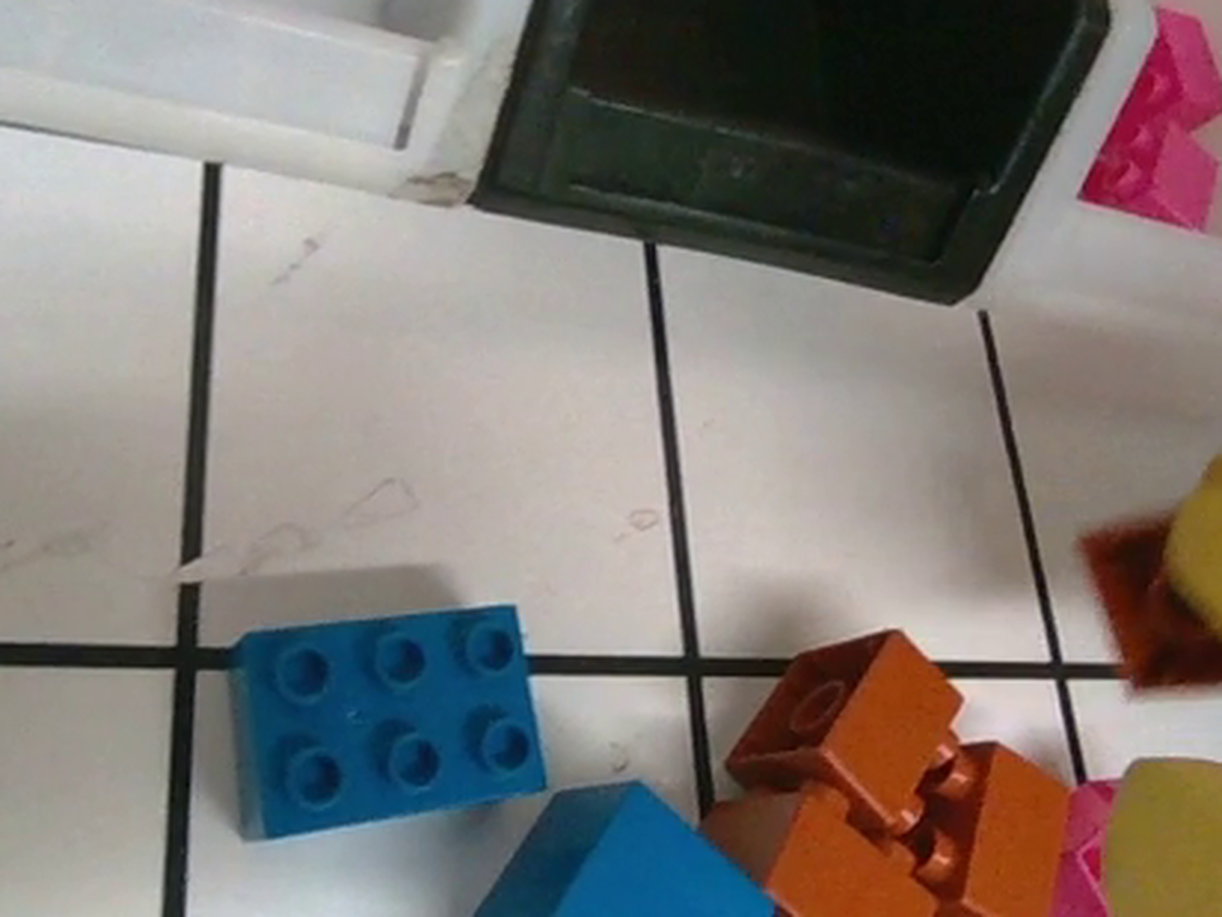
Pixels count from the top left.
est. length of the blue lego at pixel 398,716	1.9 inches
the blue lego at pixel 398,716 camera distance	7.4 inches
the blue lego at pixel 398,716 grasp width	1.2 inches
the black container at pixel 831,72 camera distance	12.2 inches
